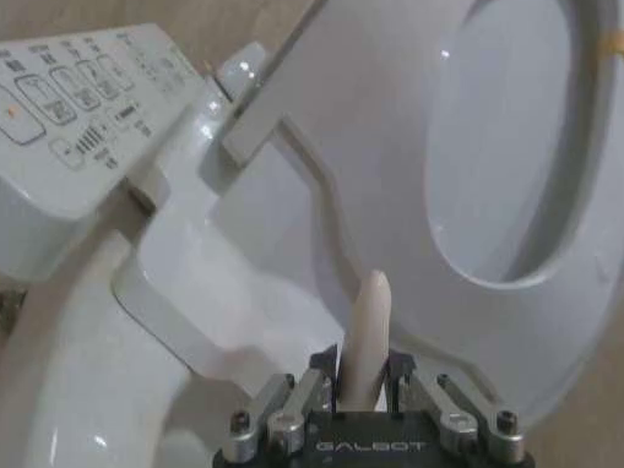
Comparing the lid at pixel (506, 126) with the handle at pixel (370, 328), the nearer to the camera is the handle.
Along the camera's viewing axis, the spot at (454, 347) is thirty-eight centimetres out.
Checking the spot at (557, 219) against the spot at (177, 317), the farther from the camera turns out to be the spot at (557, 219).
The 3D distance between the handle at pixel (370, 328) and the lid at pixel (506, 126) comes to thirty centimetres.
